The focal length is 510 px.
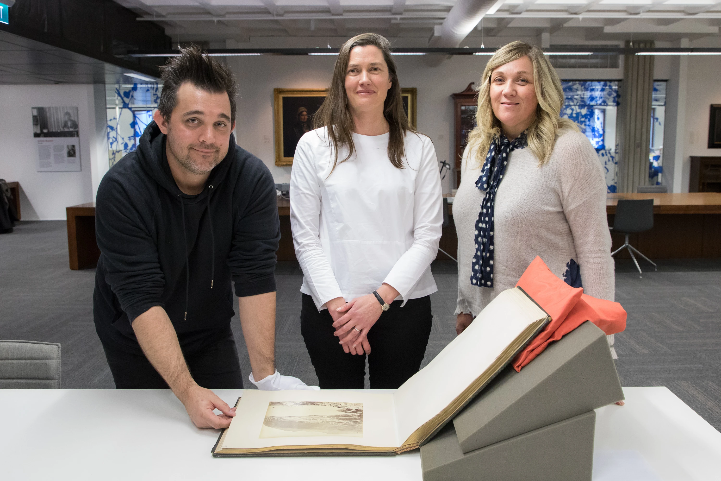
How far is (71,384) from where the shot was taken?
276cm

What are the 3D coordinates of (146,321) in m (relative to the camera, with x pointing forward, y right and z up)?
(1.21, -0.51, -0.19)

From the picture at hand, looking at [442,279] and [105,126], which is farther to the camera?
[105,126]

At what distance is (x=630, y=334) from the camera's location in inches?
138

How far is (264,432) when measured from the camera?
3.21 feet

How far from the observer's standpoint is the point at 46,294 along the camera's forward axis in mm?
4613

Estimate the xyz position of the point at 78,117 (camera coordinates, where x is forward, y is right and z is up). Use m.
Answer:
(9.39, -5.17, 2.26)

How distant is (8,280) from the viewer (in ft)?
16.9

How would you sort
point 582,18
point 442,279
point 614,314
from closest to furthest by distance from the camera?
point 614,314, point 442,279, point 582,18

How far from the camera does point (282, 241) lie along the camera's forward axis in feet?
19.5

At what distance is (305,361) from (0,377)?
1841mm

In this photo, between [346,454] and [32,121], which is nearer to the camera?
[346,454]

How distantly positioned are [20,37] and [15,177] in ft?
17.4

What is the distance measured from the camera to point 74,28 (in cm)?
631

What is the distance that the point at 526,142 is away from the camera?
1444 mm

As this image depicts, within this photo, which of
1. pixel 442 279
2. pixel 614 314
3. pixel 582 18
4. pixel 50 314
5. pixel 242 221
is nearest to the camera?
pixel 614 314

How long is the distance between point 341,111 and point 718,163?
9958mm

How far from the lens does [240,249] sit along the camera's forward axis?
143cm

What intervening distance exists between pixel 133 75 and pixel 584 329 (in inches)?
342

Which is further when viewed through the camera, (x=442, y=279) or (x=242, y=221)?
(x=442, y=279)

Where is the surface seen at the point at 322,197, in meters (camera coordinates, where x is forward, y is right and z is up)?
(1.59, -0.12, 0.13)

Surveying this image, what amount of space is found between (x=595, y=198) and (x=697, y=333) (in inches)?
113

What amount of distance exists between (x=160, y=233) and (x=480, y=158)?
94cm
